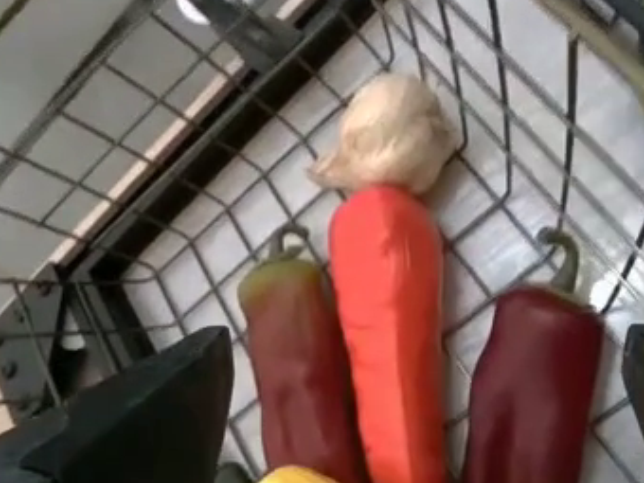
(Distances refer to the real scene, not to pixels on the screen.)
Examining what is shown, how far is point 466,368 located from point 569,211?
2.81 inches

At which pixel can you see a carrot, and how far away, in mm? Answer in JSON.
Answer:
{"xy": [389, 349], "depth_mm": 210}

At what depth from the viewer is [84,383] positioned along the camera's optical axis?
0.302 m

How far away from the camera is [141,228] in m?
0.312

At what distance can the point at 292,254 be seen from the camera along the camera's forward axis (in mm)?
271

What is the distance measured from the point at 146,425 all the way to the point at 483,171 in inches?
7.69

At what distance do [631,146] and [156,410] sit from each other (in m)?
0.202

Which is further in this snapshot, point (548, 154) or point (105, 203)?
point (105, 203)

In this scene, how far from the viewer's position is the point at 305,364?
22.9 cm

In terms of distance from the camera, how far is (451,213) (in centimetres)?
24.7

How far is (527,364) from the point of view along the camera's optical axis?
0.640ft

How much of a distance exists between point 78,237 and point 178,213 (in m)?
0.049

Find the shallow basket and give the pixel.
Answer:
[46,152]

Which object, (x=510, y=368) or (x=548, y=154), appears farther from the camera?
(x=548, y=154)

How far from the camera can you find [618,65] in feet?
0.355

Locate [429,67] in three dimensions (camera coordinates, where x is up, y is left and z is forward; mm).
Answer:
(75, -46, 261)

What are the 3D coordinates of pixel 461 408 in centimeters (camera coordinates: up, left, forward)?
(-6.3, -5.3, 22.8)

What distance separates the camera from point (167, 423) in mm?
83

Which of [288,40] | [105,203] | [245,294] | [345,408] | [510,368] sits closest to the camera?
[510,368]
